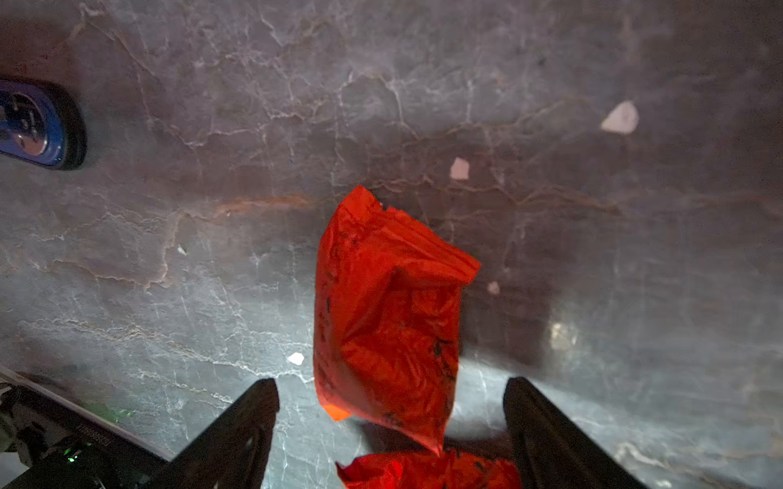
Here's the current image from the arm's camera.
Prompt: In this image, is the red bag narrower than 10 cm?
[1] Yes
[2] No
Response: [1]

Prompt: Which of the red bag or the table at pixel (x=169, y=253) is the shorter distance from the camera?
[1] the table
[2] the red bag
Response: [2]

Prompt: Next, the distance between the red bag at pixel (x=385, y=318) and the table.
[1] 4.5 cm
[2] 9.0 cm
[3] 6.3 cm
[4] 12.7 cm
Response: [4]

